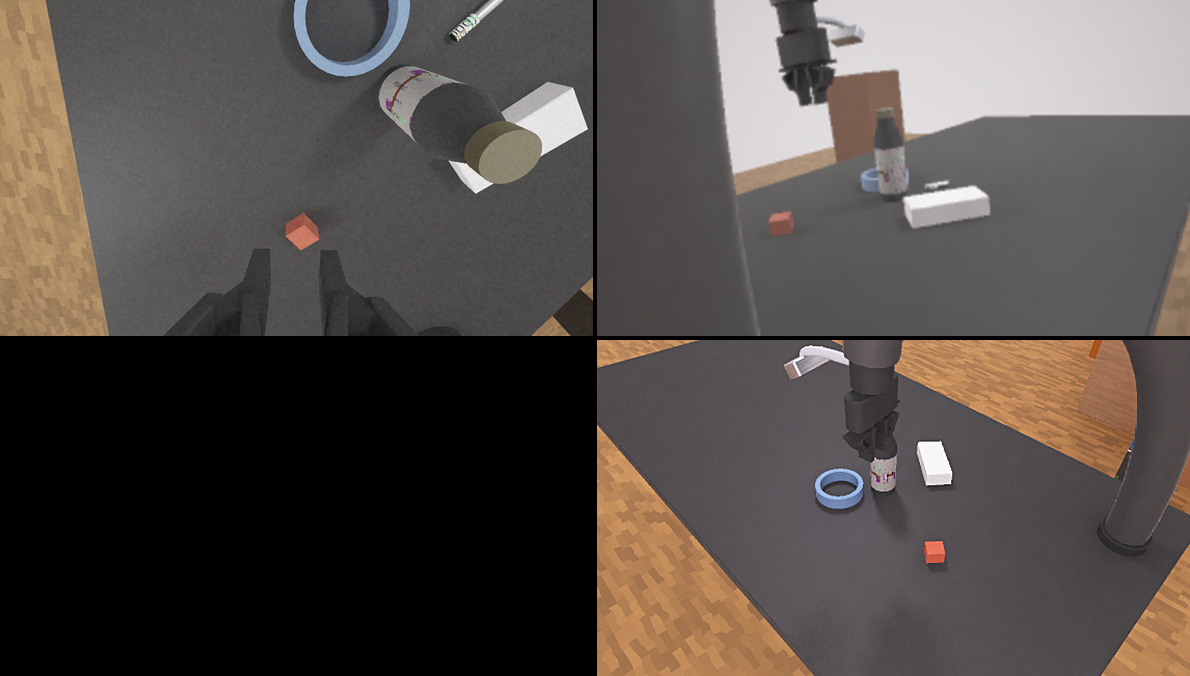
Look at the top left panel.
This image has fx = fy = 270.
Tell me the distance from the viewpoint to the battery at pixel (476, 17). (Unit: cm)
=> 23.6 centimetres
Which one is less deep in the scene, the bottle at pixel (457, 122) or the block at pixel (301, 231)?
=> the bottle
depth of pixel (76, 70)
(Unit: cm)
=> 26.0 centimetres
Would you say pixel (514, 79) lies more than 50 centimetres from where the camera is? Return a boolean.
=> false
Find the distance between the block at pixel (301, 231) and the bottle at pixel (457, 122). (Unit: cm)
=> 21.9 centimetres
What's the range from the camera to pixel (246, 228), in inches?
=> 14.0 inches
